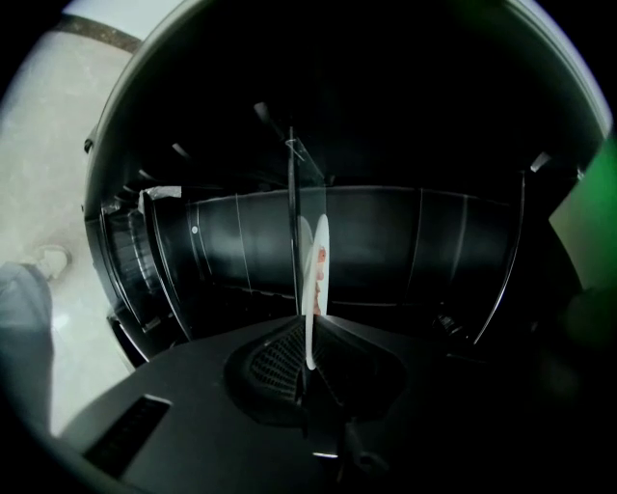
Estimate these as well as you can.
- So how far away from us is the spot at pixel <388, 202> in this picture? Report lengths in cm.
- Approx. 27.7 centimetres.
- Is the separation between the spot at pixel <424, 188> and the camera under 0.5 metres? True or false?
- True.
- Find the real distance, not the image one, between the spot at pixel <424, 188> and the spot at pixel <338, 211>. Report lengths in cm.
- Approx. 19.7 centimetres.
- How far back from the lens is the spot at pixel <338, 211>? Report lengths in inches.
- Approx. 12.0 inches.
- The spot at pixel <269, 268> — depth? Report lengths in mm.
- Approx. 384 millimetres.
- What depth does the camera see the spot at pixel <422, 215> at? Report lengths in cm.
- Approx. 26.6 centimetres.
